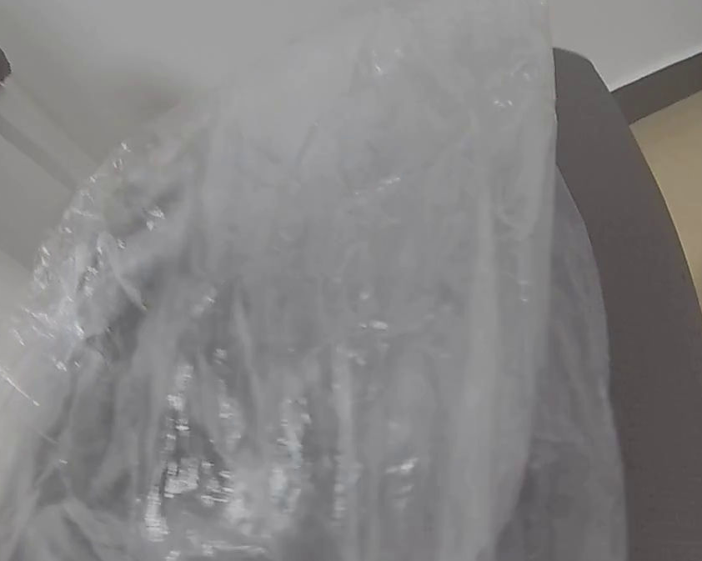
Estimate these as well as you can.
1. How long would a straight line from the spot at [650, 186] to the spot at [60, 52] be (inches)?
23.9 in.
2. In this photo, does the spot at [155, 34] lie less than 8 in from the point the shot was taken from?
No.
3. Quick one: depth of the spot at [264, 22] (inches)?
20.6 in.
4. Of the spot at [650, 186] and the spot at [60, 52], which has the smaller depth?
The spot at [650, 186].
5. Which of the two, the spot at [45, 194] or the spot at [304, 14], is further from the camera?
The spot at [304, 14].
